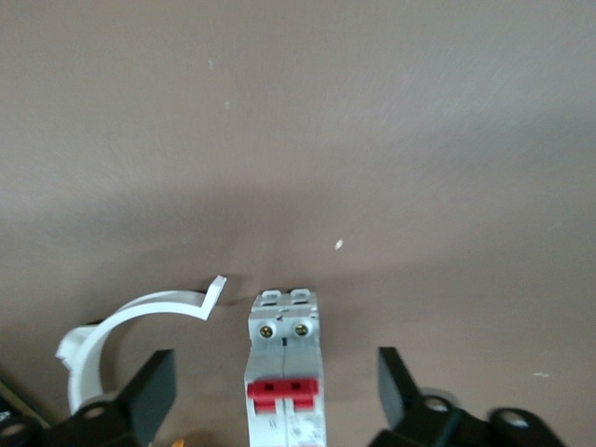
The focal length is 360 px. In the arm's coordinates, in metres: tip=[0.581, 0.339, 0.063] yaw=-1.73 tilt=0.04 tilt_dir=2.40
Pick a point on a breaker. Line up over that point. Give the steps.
Breaker: pixel (284, 386)
Spot straight below the gripper: (280, 331)
Gap right in the picture ≈ 0.004 m
Gap up in the picture ≈ -0.016 m
Picture right, in the arm's axes = (cos(yaw), sin(yaw)) = (cos(-1.73), sin(-1.73)) = (-0.159, -0.987)
Picture up, in the arm's axes = (-sin(yaw), cos(yaw)) = (0.987, -0.159)
Move = gap right · picture right + gap up · picture up = 0.004 · (-0.159, -0.987) + (-0.016) · (0.987, -0.159) = (-0.016, -0.001) m
New position = tip + move = (0.581, 0.339) + (-0.016, -0.001) = (0.565, 0.338) m
Distance to move = √((-0.016)² + (-0.001)²) = 0.016 m
Already lined up (within 0.02 m)? 0.016 < 0.02, so yes
